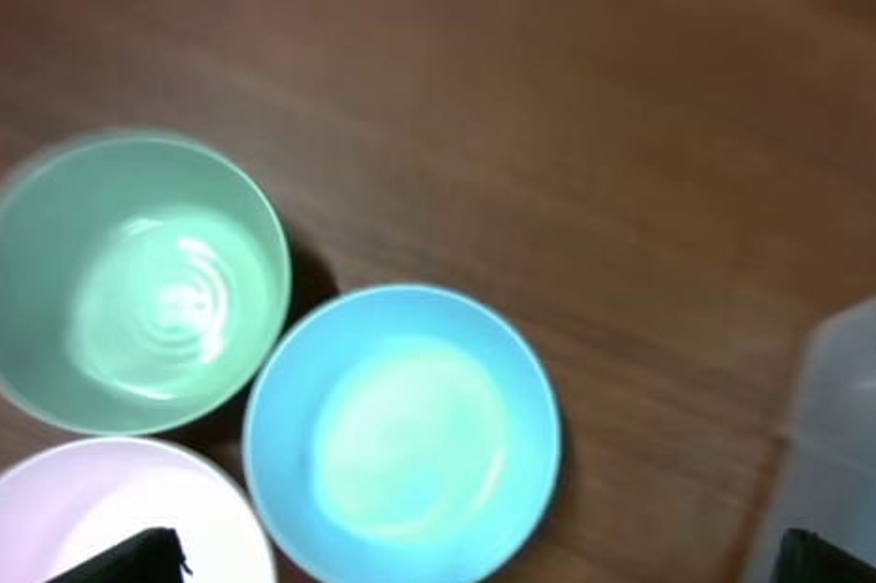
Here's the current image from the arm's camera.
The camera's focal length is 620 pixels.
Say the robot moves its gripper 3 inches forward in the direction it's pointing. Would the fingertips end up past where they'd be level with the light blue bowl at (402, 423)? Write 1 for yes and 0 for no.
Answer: 0
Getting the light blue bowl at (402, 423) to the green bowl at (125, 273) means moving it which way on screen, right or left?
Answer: left
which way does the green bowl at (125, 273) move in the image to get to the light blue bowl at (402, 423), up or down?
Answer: down
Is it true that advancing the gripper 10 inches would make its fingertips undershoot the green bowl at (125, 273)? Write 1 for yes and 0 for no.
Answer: 0
